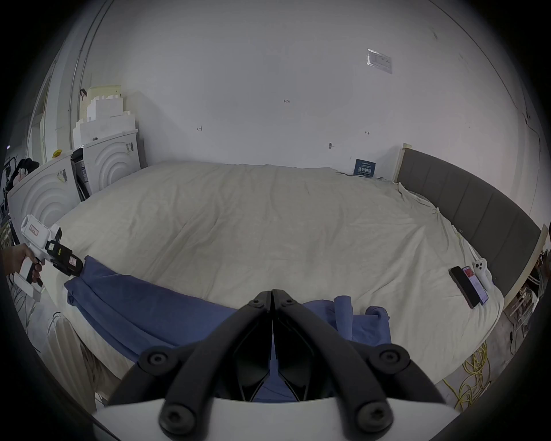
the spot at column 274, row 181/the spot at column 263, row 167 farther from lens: the spot at column 263, row 167
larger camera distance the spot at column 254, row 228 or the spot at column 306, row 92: the spot at column 306, row 92
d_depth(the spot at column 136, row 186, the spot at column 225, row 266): 33.0 centimetres
